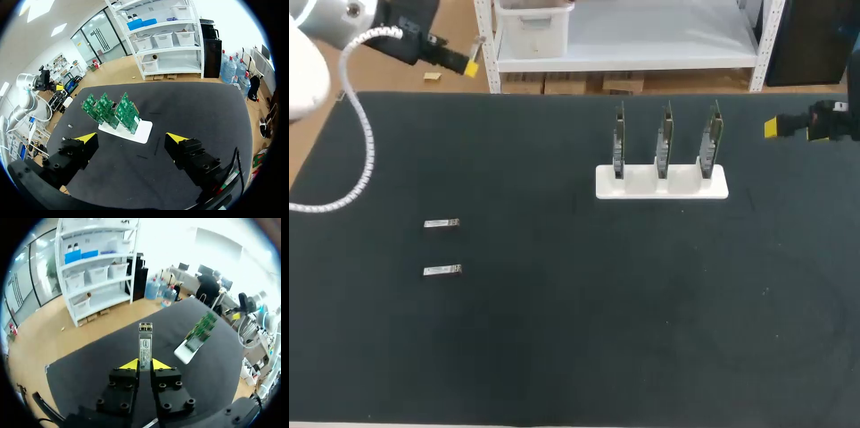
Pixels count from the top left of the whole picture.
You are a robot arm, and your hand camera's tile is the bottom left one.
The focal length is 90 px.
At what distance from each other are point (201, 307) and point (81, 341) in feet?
4.93

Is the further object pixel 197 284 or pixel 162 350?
pixel 197 284

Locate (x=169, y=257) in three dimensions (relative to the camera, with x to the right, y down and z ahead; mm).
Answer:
(734, -2043, 2152)

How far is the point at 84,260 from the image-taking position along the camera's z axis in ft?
2.37

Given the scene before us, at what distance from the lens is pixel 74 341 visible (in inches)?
41.38

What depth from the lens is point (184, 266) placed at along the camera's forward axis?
2.21m

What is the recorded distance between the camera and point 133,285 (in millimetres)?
1561

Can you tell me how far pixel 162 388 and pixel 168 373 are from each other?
1.6 centimetres

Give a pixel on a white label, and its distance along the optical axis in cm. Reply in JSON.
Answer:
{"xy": [145, 348], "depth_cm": 11.1}

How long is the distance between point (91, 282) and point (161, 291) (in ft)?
5.12

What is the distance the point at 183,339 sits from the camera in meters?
0.41

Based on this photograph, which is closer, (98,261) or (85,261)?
(85,261)

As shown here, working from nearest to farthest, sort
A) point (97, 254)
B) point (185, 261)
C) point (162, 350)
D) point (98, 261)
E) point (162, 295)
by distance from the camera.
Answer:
point (162, 350) < point (97, 254) < point (98, 261) < point (162, 295) < point (185, 261)

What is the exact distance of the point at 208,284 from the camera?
1359 mm

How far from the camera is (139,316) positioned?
1.60m

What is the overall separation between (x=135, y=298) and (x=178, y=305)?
4.582 ft

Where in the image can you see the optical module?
[145,330]

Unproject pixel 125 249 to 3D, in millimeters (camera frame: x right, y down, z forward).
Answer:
(-294, -1147, 1022)

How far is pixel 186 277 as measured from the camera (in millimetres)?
2799
